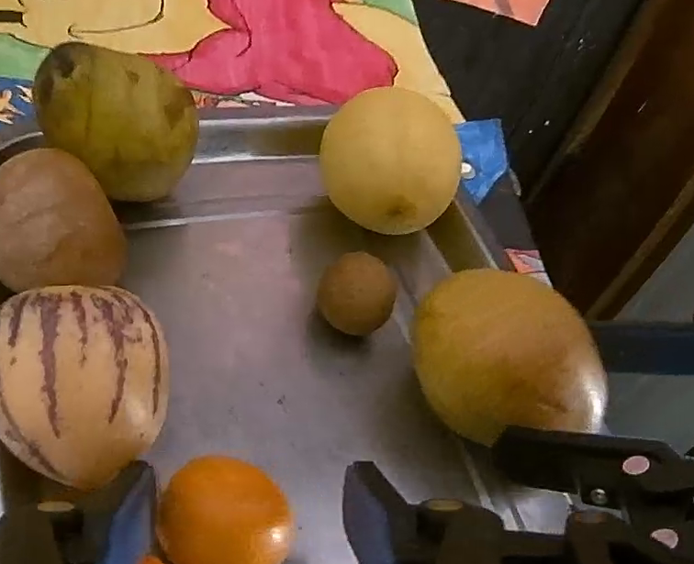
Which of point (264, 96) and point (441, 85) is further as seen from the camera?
point (441, 85)

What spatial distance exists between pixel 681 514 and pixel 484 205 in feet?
0.638

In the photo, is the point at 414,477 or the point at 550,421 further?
the point at 414,477

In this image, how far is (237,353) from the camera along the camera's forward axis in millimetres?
218

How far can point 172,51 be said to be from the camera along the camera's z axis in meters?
0.334

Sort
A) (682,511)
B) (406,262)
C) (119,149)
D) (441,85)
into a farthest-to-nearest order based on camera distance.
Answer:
(441,85), (406,262), (119,149), (682,511)

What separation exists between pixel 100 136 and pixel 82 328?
0.080 meters

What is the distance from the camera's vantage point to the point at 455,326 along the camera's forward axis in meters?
0.199

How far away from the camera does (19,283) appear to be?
7.29 inches

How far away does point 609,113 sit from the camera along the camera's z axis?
0.900m

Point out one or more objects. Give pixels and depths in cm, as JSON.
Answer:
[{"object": "striped melon", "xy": [74, 382], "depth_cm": 14.4}, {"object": "steel tray", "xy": [263, 318], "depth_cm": 23.1}, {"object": "small orange", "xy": [226, 525], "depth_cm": 15.3}, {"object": "yellow round fruit", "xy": [391, 158], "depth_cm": 24.1}, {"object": "small brown fruit", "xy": [356, 293], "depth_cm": 22.5}, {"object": "green mango", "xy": [116, 121], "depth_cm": 20.1}]

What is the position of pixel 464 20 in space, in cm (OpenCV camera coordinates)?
(15.8, -33.6, 82.9)

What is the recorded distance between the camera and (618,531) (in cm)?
9.1

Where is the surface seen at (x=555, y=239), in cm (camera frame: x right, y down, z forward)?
(31.8, -6.5, 100.0)

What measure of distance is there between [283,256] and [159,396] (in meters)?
0.101

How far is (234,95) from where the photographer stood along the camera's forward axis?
0.318m

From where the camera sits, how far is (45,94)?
0.627ft

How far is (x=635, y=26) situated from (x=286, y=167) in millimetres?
772
